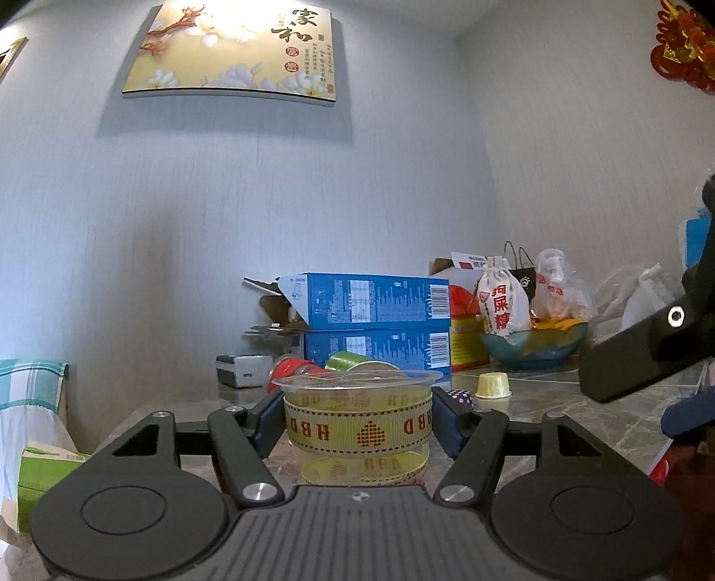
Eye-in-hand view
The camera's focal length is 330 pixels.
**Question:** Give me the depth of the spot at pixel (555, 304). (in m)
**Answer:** Approximately 0.593 m.

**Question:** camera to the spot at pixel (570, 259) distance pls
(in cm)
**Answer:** Looks like 91.4 cm.

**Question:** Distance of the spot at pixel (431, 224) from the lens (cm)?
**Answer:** The camera is 103.6 cm from the spot at pixel (431, 224).

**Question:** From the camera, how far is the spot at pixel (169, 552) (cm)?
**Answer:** 3.7 cm.

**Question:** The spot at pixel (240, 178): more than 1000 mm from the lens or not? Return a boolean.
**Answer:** False

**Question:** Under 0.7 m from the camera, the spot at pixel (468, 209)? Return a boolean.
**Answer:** False

